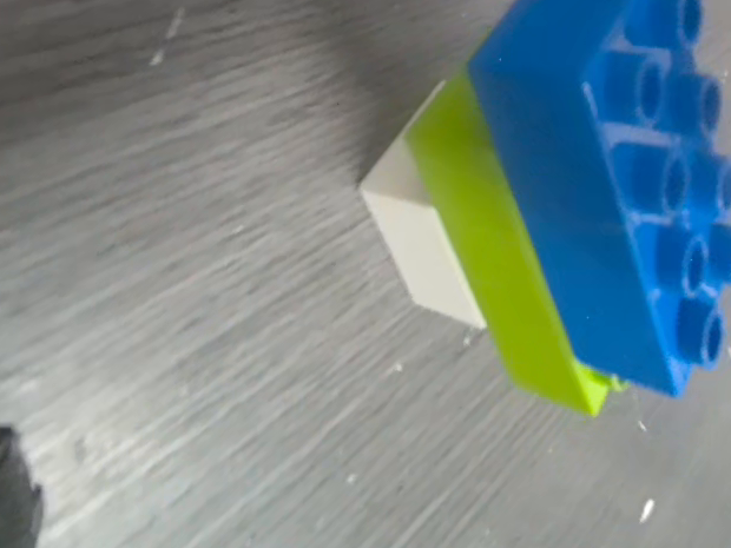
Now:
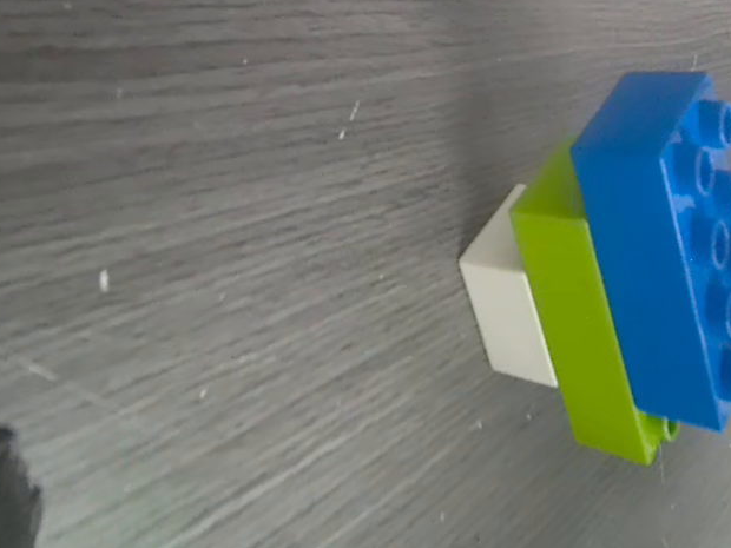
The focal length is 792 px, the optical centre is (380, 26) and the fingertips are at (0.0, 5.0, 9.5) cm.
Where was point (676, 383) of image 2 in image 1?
[621, 342]
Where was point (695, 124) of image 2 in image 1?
[643, 19]
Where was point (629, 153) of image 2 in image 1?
[546, 70]
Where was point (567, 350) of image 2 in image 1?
[492, 295]
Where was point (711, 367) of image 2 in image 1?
[664, 327]
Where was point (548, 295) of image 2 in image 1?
[463, 235]
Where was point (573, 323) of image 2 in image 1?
[495, 268]
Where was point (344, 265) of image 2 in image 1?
[177, 227]
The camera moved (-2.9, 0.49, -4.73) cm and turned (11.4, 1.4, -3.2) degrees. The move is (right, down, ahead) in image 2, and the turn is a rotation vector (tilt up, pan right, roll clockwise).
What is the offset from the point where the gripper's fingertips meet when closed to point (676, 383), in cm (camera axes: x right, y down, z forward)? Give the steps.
Match in image 1: (621, 342)
Lens distortion: small
Without the rotation = (621, 342) rotated by (-11.4, -1.4, 3.2) degrees = (601, 554)
Parallax in y = 554 - 383 = 171 px
Pixels from centre = 554 - 26 = 528 px
Depth = (focal length × move down - pixels from centre × move ahead) / parallax = (792 × 0.49 - 528 × (-4.73)) / 171 = (388.08 - (-2497.44)) / 171 = 2885.52 / 171 = 16.9 cm
Right of the camera ≈ 6.3 cm
Down from the camera ≈ 7.2 cm
From the fingertips = (right, down, depth) - fingertips = (6.3, 7.2, 16.9) - (0.0, 5.0, 9.5) = (6.3, 2.2, 7.4) cm
Between the fingers? no
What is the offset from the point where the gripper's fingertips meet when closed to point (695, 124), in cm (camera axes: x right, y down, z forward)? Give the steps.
Match in image 1: (643, 19)
Lens distortion: small
Without the rotation = (643, 19) rotated by (-11.4, -1.4, 3.2) degrees = (622, 192)
Parallax in x = 622 - 695 = -73 px
Pixels from centre = 622 - 380 = 242 px
Depth = (focal length × move right - pixels from centre × move ahead) / parallax = (792 × (-2.9) - 242 × (-4.73)) / (-73) = (-2296.8 - (-1144.66)) / (-73) = -1152.14 / (-73) = 15.8 cm
Right of the camera ≈ 6.3 cm
Down from the camera ≈ 1.8 cm
From the fingertips = (right, down, depth) - fingertips = (6.3, 1.8, 15.8) - (0.0, 5.0, 9.5) = (6.3, -3.2, 6.3) cm
Between the fingers? no
